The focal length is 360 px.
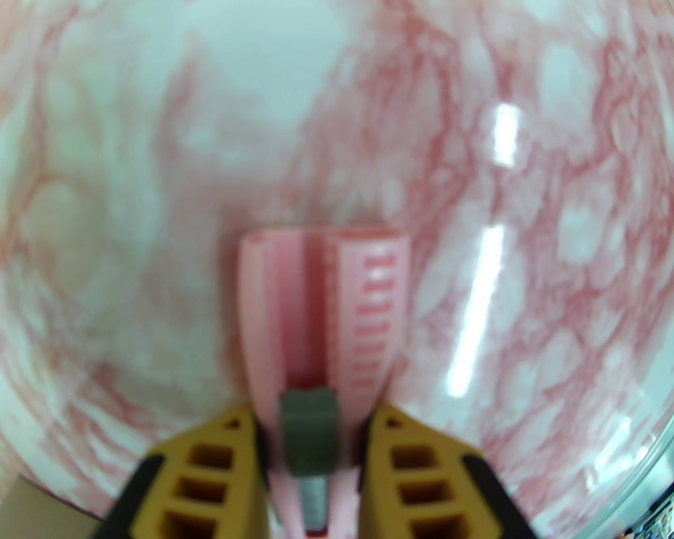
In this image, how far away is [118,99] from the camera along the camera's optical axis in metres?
0.067

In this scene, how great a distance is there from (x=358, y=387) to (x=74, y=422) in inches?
4.51

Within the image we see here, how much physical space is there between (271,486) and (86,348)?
7.1 cm

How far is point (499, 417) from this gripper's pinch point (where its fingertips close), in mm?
61

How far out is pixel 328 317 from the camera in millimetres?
76

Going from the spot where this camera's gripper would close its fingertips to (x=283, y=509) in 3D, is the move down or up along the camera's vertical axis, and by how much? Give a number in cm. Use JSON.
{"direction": "down", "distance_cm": 3.3}

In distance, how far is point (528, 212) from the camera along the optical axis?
7.5 centimetres

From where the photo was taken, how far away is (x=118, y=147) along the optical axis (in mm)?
71

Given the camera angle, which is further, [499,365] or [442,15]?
[499,365]

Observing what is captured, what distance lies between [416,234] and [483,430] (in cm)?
7.6

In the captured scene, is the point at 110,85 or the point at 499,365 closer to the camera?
the point at 110,85

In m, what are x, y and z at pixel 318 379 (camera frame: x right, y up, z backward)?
(0.001, -0.031, -0.081)

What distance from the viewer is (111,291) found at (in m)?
0.082

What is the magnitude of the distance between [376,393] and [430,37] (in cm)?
8.5

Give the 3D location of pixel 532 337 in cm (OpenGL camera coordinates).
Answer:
(6.4, -2.5, -8.6)

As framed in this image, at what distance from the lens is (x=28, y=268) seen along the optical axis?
80 mm

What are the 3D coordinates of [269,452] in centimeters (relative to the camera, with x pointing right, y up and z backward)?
(-1.1, -4.8, -7.3)

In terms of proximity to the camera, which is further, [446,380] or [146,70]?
[446,380]

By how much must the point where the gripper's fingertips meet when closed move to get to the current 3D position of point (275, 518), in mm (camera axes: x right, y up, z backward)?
(-19, -59, -19)

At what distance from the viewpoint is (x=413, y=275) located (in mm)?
80

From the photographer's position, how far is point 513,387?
0.301 feet

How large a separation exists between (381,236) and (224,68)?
0.050m

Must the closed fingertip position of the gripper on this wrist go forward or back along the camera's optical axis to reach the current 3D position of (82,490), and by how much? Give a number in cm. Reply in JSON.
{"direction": "forward", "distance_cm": 2.9}

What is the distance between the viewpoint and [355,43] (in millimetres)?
65
